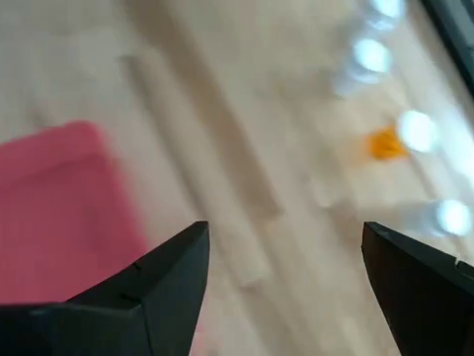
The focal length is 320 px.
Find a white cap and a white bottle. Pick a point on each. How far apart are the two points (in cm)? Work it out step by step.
White cap: at (418, 130), depth ≈ 34.8 cm
White bottle: at (367, 60), depth ≈ 33.9 cm
Gap in the image plane ≈ 9.3 cm
Depth gap = 34.8 - 33.9 = 0.9 cm
Total distance = √(gap in the image plane² + depth gap²) = √(9.3² + 0.9²) = 9.3 cm
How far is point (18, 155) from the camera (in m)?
0.273
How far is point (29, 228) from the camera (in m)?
0.298
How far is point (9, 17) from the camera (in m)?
0.324
